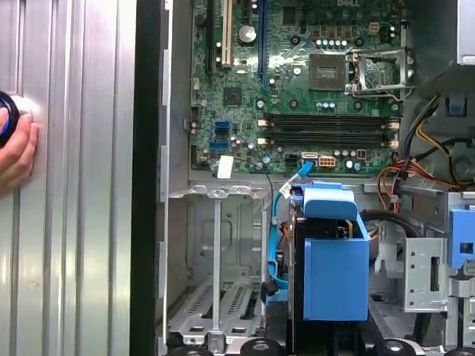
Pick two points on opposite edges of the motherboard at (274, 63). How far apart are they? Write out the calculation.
Actual span ≈ 24.5 cm
Opposite edges: (192, 60), (403, 69)
Span in pixels = √((403 - 192)² + (69 - 60)²) = 211 px
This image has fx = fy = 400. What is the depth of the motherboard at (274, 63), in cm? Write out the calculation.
Distance = focal length × actual span / span in pixels = 400 × 24.5 / 211 = 46.4 cm
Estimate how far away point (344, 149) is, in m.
0.458
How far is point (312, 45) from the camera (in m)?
0.461
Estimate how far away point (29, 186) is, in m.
0.478
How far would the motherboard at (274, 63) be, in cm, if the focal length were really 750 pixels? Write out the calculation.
Distance = focal length × actual span / span in pixels = 750 × 24.5 / 211 = 87.1 cm
